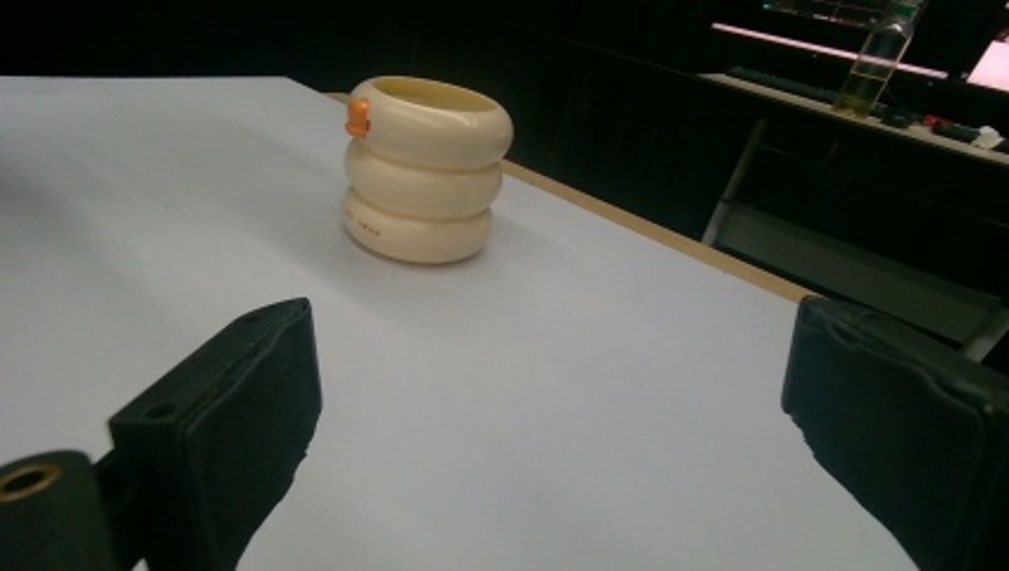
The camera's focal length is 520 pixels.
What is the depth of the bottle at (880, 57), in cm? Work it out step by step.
Real span ≈ 7.5 cm
Edge pixels: (862, 47), (895, 65)
Apparent span = sqrt((895 - 862)^2 + (65 - 47)^2) = 38 px
Depth = focal length * real span / apparent span = 520 * 7.5 / 38 = 102.6 cm
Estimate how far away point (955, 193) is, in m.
1.344
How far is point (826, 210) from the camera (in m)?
1.514
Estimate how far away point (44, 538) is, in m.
0.046
